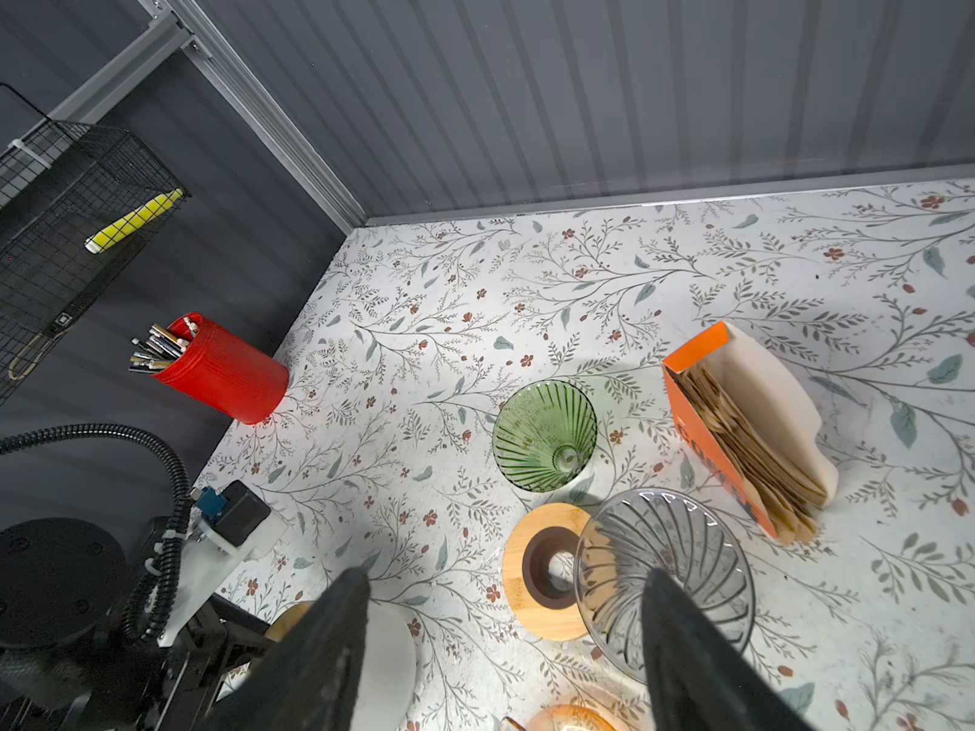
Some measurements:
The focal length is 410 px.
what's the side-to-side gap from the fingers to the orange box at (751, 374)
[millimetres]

Right by 184 millimeters.

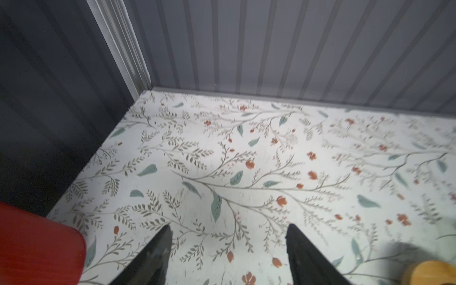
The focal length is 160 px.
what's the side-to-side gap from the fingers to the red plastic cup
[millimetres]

Left by 176 millimeters.

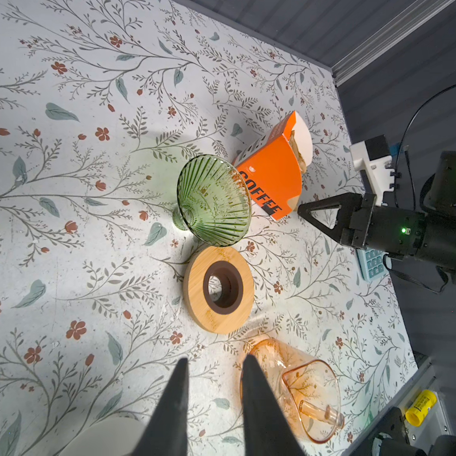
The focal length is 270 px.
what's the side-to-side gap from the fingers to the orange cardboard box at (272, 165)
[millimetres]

Right by 80 millimeters.

